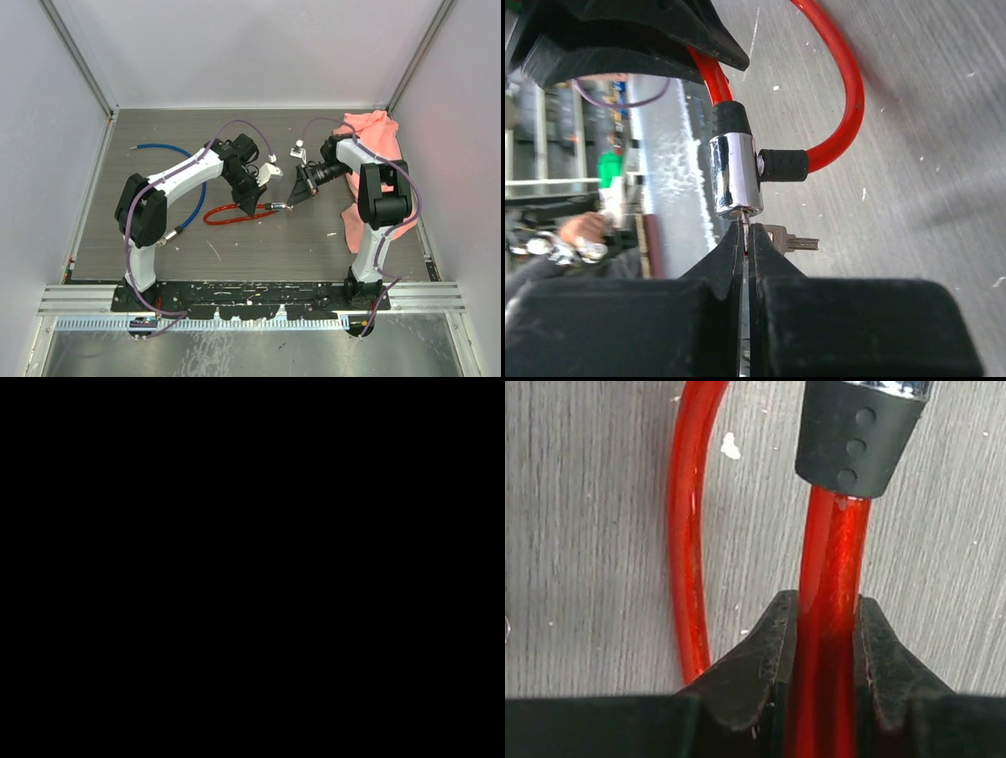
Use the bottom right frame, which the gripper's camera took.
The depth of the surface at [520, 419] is 7.6 in.
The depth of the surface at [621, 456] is 8.1 in.
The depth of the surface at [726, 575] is 9.3 in.
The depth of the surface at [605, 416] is 7.8 in.
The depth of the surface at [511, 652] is 8.8 in.
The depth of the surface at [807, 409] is 4.1 in.
